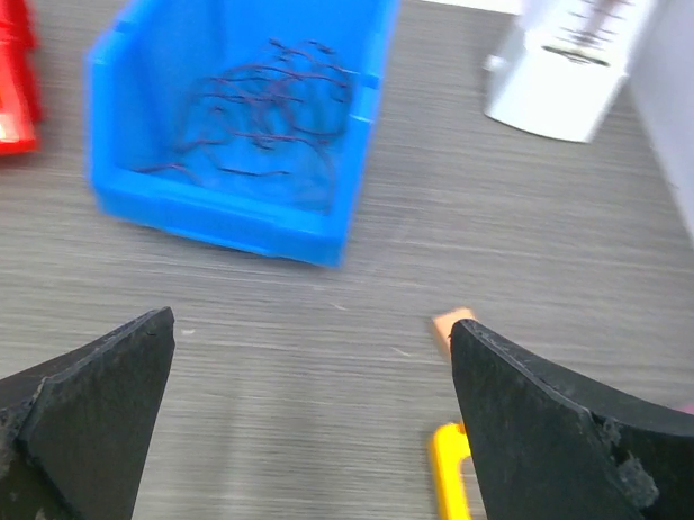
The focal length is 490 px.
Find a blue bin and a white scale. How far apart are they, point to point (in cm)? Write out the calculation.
Blue bin: pixel (174, 42), depth ≈ 32.6 cm
White scale: pixel (559, 64), depth ≈ 38.1 cm
Gap in the image plane ≈ 28.7 cm
Depth gap = 38.1 − 32.6 = 5.5 cm
Distance = √(gap in the image plane² + depth gap²) = √(28.7² + 5.5²) = 29.2 cm
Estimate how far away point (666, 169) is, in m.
0.42
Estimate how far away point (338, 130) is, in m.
0.39
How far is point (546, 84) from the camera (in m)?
0.39
